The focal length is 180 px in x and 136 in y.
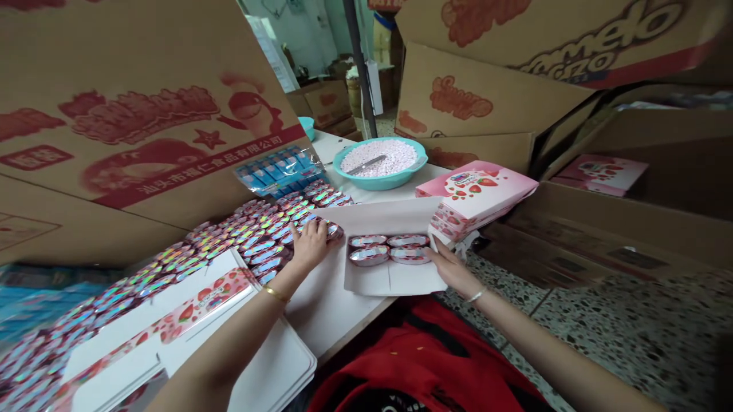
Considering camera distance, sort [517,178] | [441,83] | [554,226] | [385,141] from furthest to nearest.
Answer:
[385,141] > [554,226] > [441,83] > [517,178]

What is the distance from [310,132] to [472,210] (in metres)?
0.893

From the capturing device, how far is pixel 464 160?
55.8 cm

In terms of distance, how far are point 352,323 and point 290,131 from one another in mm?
670

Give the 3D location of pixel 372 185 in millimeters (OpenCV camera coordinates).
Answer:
(25, -85, 566)

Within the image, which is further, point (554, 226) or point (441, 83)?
point (554, 226)

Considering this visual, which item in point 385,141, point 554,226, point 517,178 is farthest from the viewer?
point 385,141

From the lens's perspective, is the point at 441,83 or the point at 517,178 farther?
the point at 441,83

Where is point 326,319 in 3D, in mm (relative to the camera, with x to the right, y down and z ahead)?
(-78, 311, 370)

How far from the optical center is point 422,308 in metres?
0.426

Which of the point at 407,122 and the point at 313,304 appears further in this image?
the point at 407,122

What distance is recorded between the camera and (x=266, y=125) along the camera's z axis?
1.620ft

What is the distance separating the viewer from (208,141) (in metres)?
0.444

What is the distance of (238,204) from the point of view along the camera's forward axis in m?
0.693

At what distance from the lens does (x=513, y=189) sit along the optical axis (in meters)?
0.354

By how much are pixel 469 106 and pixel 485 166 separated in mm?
193

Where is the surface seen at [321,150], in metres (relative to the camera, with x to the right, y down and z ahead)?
(-0.219, -0.373, 0.910)

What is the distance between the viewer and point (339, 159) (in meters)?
0.648

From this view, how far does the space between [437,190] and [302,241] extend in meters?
0.339

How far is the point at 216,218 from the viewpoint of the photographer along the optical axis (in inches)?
27.56

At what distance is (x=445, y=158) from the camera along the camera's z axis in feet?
1.979

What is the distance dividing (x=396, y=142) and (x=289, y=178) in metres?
0.412

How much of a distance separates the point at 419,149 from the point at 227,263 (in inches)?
27.12
